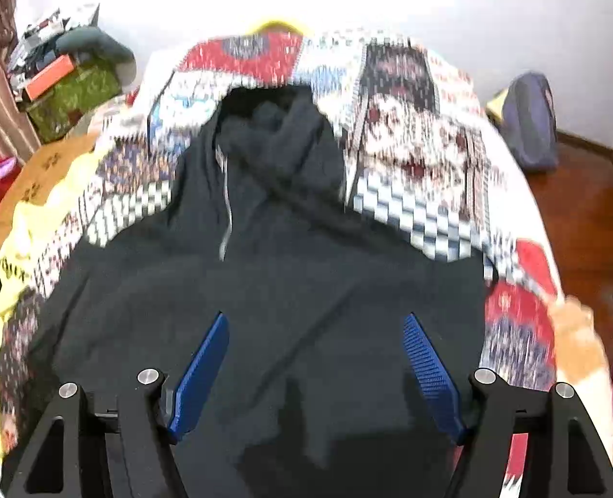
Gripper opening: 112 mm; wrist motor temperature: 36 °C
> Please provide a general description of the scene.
A black garment is spread out on a colorful patchwork-patterned cover, with two black gripper fingers bearing blue pads in the foreground. Assorted items lie around the edges, including a yellow item at the left and a dark grey object at the upper right. A pale wall is visible in the background.
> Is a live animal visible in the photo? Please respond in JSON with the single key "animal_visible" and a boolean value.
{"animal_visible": false}
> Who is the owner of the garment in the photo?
The photo does not show who owns the garment.
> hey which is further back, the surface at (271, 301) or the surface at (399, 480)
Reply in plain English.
The surface at (271, 301) lies farther out.
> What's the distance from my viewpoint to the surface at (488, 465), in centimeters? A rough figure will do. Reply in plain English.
Maybe 4 centimetres.
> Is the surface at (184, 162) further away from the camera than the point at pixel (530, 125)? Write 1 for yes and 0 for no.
0
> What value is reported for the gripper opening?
112 mm
